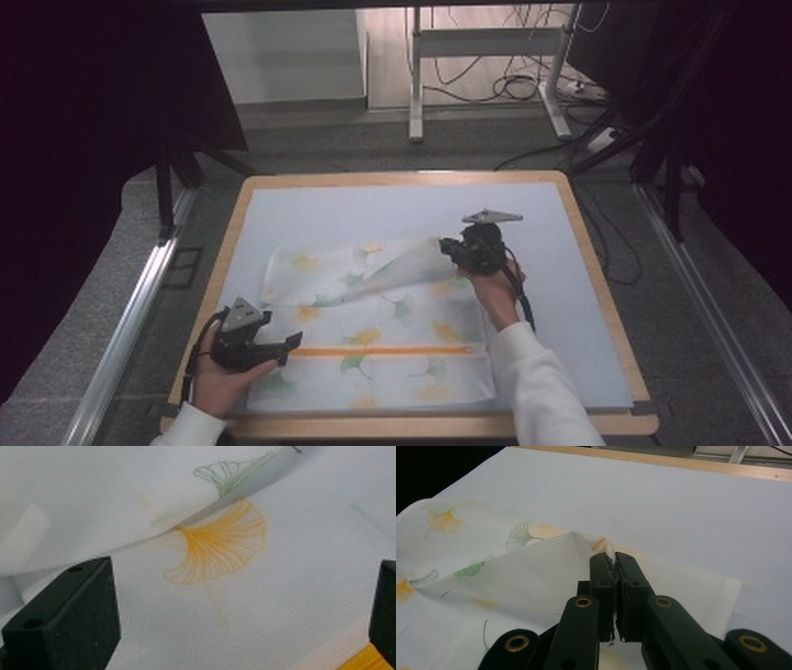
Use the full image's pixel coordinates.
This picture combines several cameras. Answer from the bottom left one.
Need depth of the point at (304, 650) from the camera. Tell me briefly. 13cm.
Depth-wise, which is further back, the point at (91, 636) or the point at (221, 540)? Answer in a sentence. The point at (221, 540) is the farther one.
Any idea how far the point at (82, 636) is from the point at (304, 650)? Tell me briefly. ~8cm
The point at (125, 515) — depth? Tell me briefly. Estimated at 16cm.
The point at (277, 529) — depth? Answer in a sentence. The depth is 16cm.
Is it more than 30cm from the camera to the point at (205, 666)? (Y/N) N
